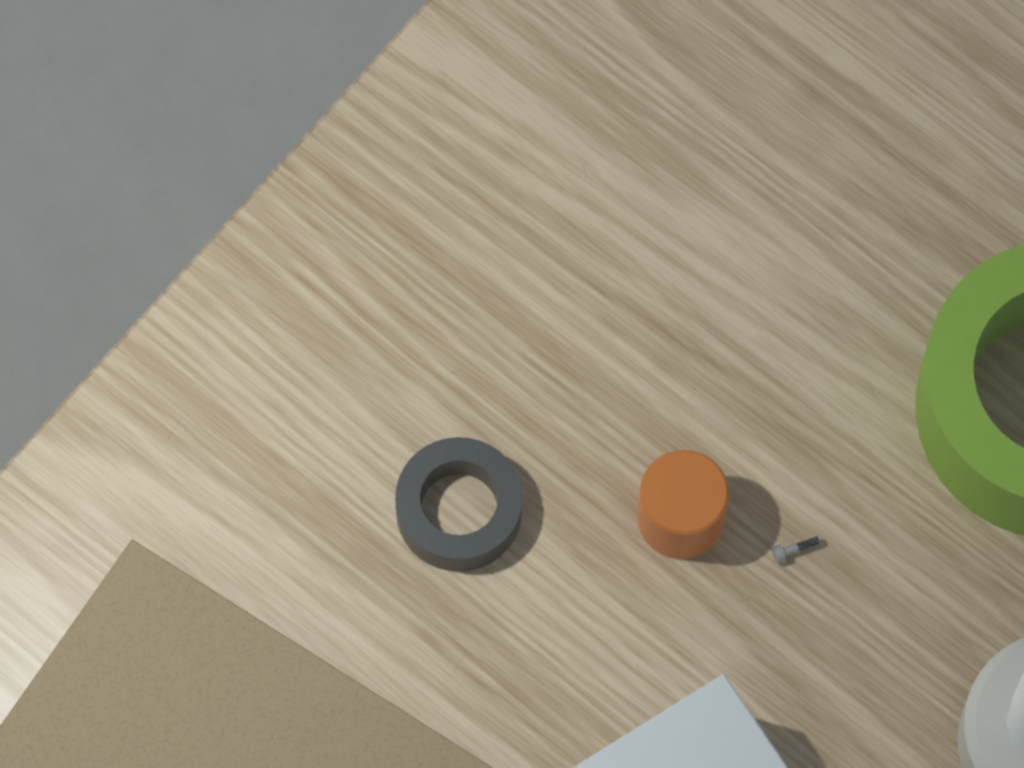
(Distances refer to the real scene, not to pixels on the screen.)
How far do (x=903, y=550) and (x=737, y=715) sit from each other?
0.124m

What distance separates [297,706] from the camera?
1.820 m

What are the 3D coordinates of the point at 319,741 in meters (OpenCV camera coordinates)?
(-0.077, 0.143, 1.815)

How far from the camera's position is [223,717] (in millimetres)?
1818

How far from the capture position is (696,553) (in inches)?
73.44

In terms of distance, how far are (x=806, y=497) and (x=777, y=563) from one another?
0.032 m

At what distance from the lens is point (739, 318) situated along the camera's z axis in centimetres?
190.5

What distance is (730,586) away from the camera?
1867 mm

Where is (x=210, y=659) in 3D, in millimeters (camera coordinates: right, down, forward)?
(-122, 111, 1826)

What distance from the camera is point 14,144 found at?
9.255ft

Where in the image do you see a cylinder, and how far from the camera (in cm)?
(682, 504), 184.0 cm

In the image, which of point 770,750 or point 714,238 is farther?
point 714,238

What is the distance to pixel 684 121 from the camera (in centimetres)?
193.3

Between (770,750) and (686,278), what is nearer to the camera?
(770,750)

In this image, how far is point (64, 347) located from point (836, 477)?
38.85 inches

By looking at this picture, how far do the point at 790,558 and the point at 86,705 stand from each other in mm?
296

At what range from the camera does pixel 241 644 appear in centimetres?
182.8
